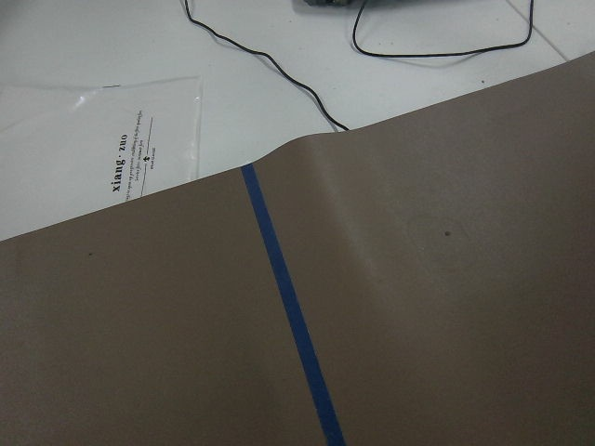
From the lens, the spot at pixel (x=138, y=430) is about 10.3in away.
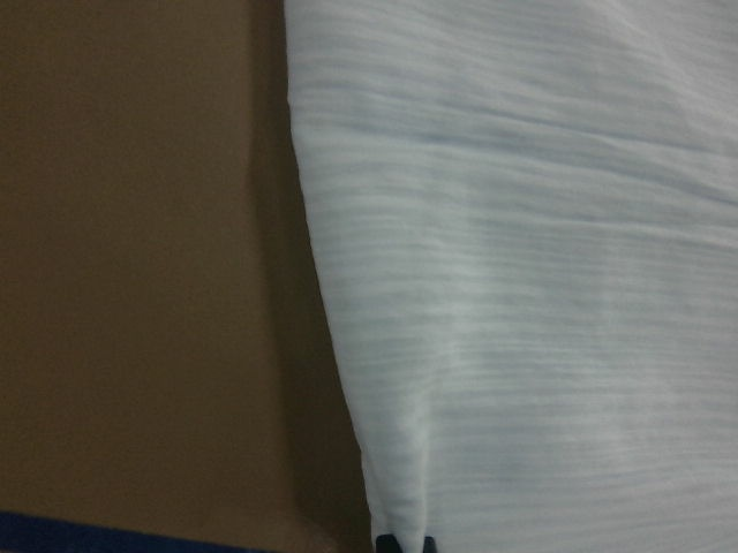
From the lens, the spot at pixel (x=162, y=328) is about 5.5in away.
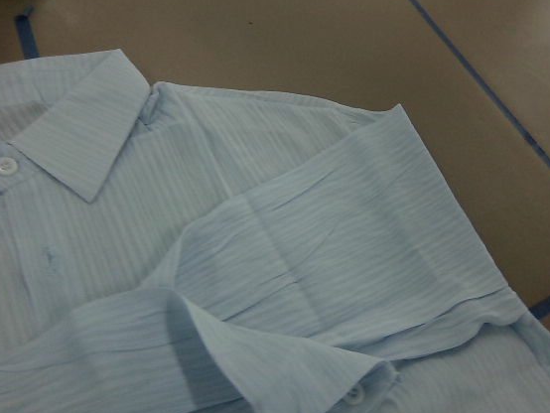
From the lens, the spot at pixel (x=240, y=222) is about 11.9in away.
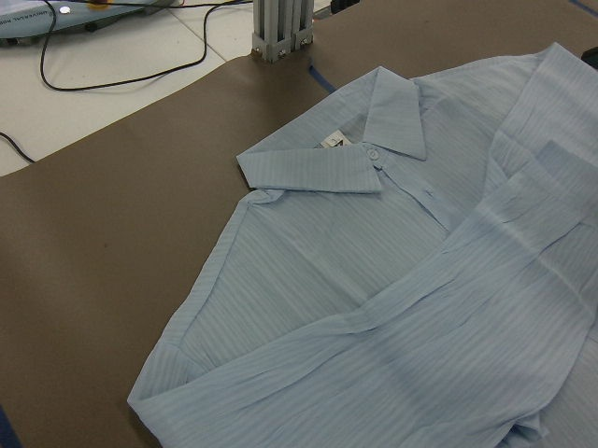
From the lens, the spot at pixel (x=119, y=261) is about 13.9in away.
